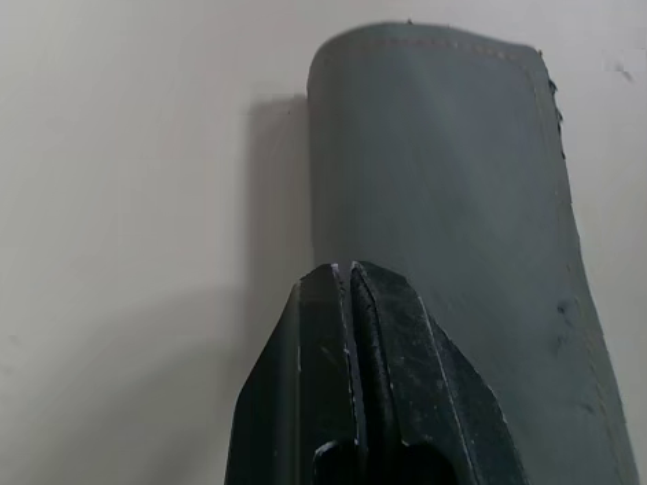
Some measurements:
**In this image, which is closer: the surface at (496,287) or the surface at (372,366)?**
surface at (372,366)

**Is the gap between the camera and the surface at (17,473) smaller than 7.8 inches?**
Yes.

**Is the surface at (88,444) out past 2 inches from the camera?**
Yes.

**camera to the surface at (95,390) distance pls
Answer in inches. Leave out the unit.**
4.1

